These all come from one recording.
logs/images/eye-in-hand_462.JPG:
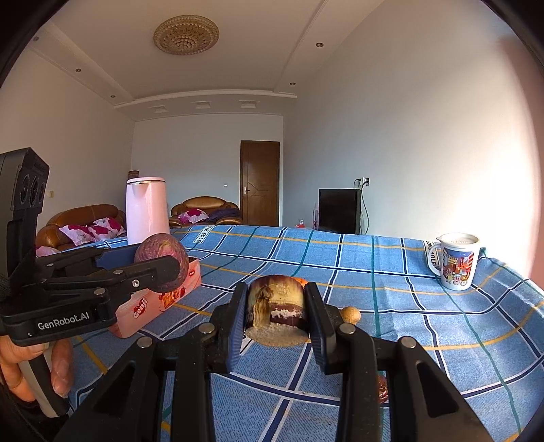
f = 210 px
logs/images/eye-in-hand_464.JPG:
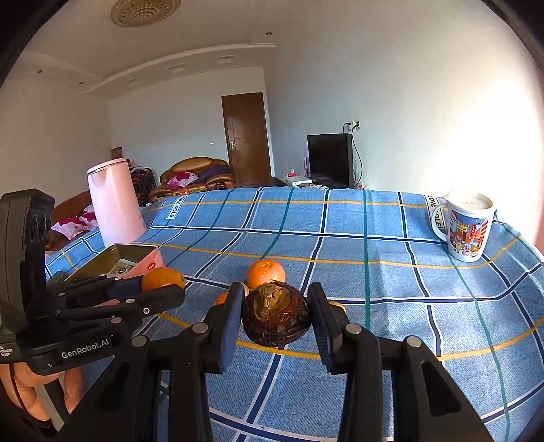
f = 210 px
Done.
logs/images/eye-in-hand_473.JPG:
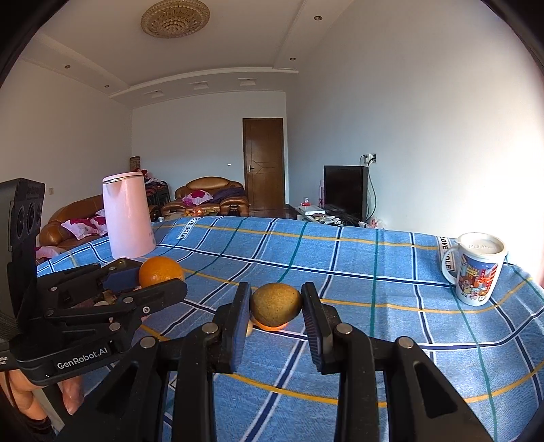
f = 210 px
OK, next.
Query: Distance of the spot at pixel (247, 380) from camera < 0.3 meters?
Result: Yes
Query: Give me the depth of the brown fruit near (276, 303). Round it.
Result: 0.1 meters
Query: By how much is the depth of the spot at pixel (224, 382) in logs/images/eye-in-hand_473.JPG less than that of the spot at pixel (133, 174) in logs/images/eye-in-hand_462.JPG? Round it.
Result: 3.6 meters
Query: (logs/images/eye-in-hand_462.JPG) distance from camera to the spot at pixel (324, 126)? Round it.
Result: 2.4 meters
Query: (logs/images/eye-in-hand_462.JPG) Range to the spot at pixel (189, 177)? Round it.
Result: 4.1 meters
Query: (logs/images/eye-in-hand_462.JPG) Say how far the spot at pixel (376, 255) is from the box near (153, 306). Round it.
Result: 0.4 meters
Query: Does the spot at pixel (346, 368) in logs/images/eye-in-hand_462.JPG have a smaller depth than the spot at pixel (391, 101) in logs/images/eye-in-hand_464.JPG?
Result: Yes
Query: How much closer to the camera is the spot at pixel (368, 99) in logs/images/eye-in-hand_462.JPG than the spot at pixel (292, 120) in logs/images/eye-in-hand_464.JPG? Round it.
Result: 1.4 meters
